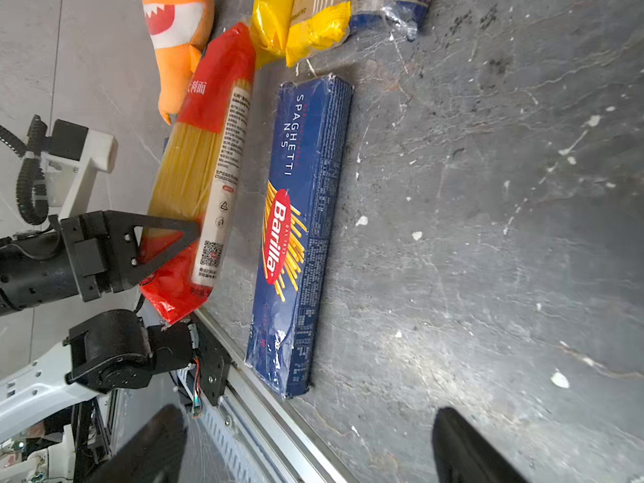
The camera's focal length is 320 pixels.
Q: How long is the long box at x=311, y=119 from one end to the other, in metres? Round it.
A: about 0.26 m
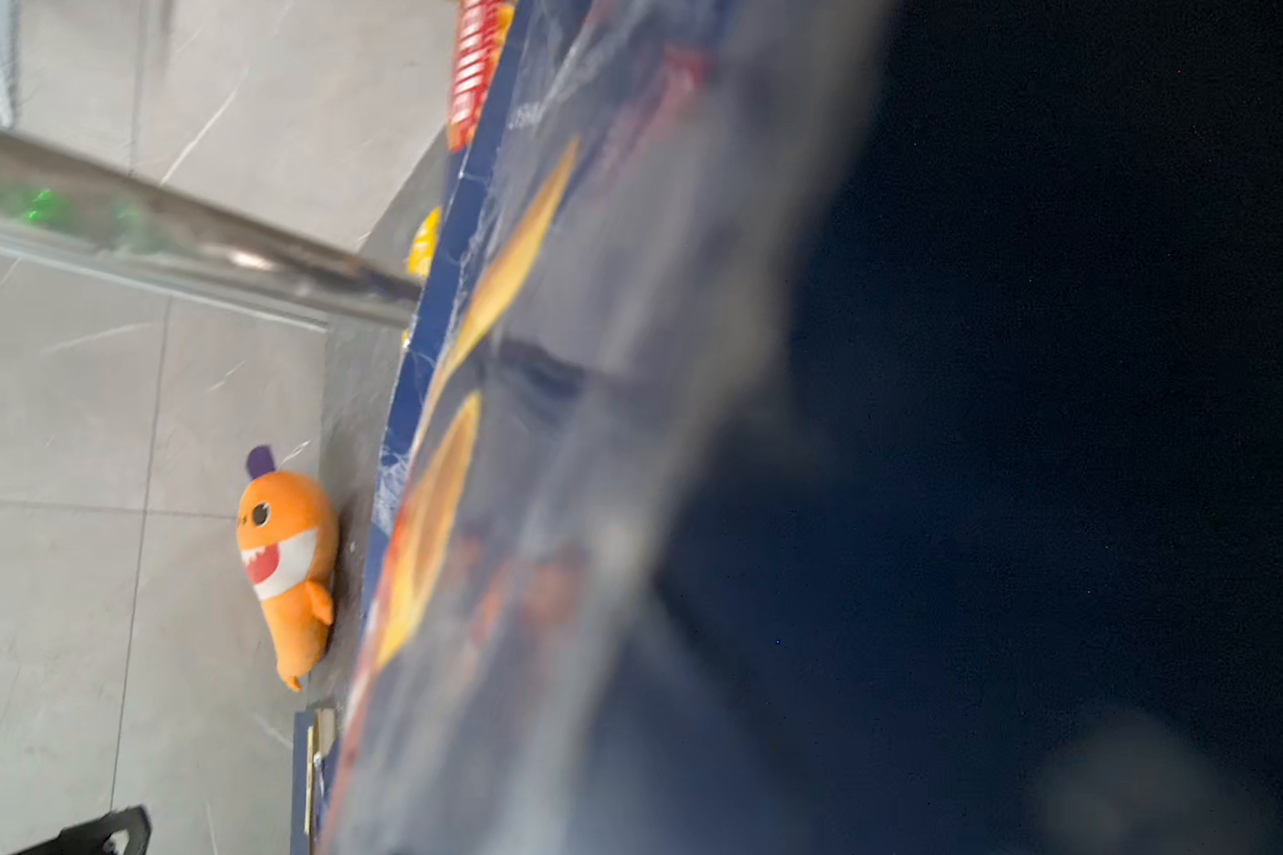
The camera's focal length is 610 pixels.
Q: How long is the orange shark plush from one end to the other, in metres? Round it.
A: about 0.22 m
